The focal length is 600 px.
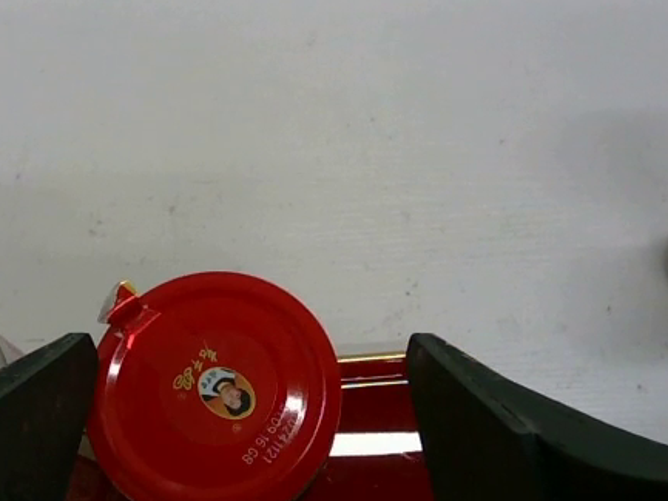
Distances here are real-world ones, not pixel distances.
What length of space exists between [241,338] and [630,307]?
0.242m

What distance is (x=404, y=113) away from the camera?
0.365 meters

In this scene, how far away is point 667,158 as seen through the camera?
0.366m

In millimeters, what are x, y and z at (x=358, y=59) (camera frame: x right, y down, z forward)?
(14, -118, 381)

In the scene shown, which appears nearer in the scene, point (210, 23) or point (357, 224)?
point (357, 224)

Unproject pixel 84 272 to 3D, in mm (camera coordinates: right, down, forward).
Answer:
(-131, 11, 303)

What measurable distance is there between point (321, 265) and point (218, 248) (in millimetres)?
55

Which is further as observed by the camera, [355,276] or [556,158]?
[556,158]

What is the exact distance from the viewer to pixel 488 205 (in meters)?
0.342

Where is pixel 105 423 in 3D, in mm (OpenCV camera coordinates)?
(-56, 43, 141)

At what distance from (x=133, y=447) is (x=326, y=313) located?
0.172 metres

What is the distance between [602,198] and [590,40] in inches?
4.56

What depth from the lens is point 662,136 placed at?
1.224ft

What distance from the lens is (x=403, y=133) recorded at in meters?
0.359

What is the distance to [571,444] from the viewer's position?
0.081m

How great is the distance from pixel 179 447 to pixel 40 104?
28.4 cm

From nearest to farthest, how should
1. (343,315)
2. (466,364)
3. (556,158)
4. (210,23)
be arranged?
(466,364) → (343,315) → (556,158) → (210,23)

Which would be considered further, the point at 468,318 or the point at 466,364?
the point at 468,318

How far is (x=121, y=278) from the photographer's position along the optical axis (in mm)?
304

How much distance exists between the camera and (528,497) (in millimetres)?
84

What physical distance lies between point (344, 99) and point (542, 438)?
0.306 metres

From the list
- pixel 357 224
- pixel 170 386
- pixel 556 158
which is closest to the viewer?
pixel 170 386

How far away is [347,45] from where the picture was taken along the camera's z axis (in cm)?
38.5
